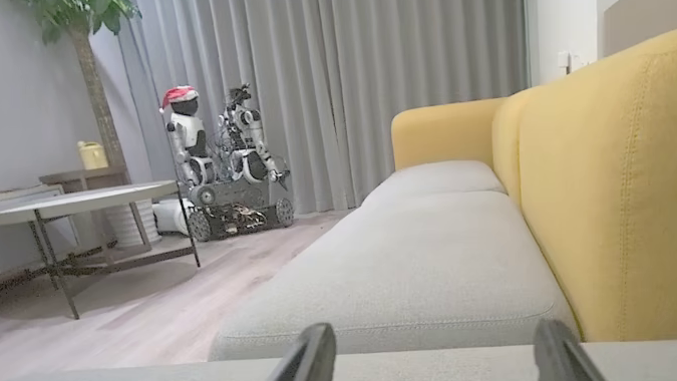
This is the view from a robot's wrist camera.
please estimate depth for the spot at pixel (68,266)
(Unit: metres) Answer: Approximately 2.89m.
Estimate the distance that separates the spot at pixel (293,69) and the spot at pixel (612,299). (Unit: metres) Answer: Approximately 3.60m.
distance camera the spot at pixel (612,299)
(Unit: metres) Answer: Approximately 0.57m.
